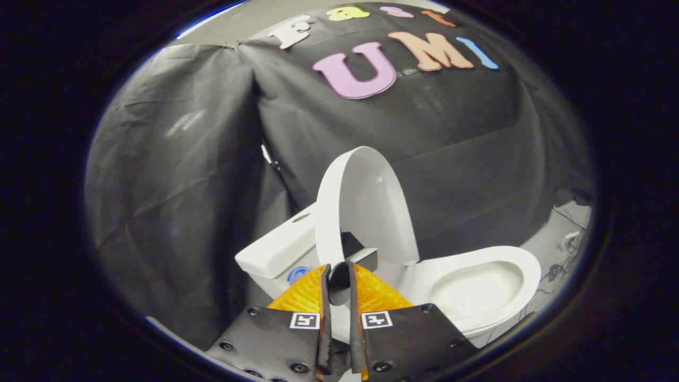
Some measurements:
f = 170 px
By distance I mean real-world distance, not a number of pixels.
- Compute the norm of the vector from the point at [318, 111] to the point at [448, 258].
- 741 mm
- Between the point at [489, 197] and the point at [244, 214], which is nearer the lens?
- the point at [244, 214]
- Depth-wise, which is further back, the point at [241, 143] or the point at [318, 111]?
- the point at [318, 111]
- How far into the scene is the point at [275, 185], counting from the camera?
- 625 mm
- Any idea how far the point at [402, 114] is from the point at [241, 143]?
- 587 mm
- By what amount is the point at [402, 114] deeper than the point at [448, 258]?
- 122 mm
